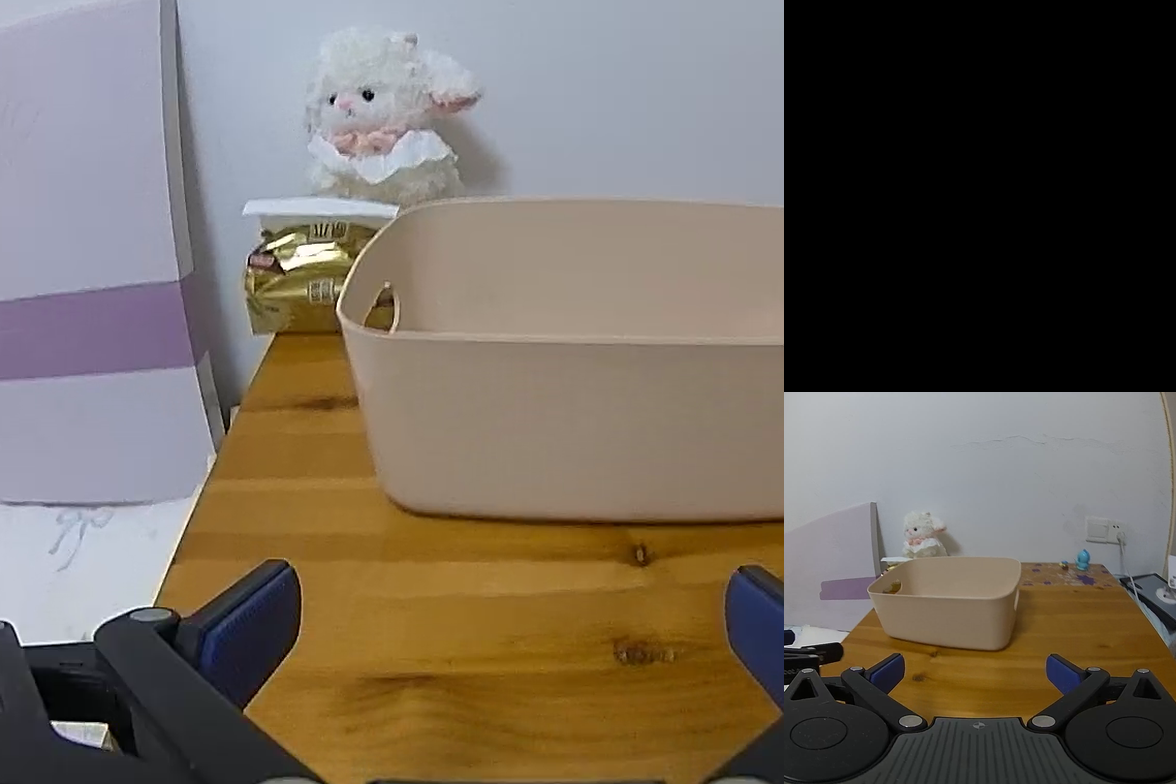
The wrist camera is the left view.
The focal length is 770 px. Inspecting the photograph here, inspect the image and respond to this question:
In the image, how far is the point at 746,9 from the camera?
2.154 ft

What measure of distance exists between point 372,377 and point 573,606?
147 mm

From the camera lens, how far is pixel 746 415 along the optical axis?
332mm

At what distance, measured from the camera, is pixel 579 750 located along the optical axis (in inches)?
11.21

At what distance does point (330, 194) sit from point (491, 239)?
213mm

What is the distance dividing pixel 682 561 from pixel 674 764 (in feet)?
0.402

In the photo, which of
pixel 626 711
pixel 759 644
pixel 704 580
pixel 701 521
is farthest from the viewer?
pixel 701 521

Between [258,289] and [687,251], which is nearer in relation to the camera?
[687,251]

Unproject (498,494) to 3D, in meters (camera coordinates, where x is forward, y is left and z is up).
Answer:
(0.395, -0.054, -0.053)

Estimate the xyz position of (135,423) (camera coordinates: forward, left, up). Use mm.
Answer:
(831, 288, -35)

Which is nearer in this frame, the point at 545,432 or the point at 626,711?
the point at 626,711

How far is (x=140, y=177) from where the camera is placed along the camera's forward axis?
0.729 m

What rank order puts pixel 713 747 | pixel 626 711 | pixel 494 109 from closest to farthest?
1. pixel 713 747
2. pixel 626 711
3. pixel 494 109

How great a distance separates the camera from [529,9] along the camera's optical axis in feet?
2.258

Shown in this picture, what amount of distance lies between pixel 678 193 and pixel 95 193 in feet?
2.019

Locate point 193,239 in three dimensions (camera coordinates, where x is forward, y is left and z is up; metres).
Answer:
(0.848, 0.228, 0.170)

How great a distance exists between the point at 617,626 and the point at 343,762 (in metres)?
0.142

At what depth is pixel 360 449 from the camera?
0.490m

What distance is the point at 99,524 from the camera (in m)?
0.850

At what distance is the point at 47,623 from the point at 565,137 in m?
0.749

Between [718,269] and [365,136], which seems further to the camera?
[365,136]

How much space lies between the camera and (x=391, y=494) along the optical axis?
42.1 centimetres

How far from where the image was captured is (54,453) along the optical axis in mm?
859
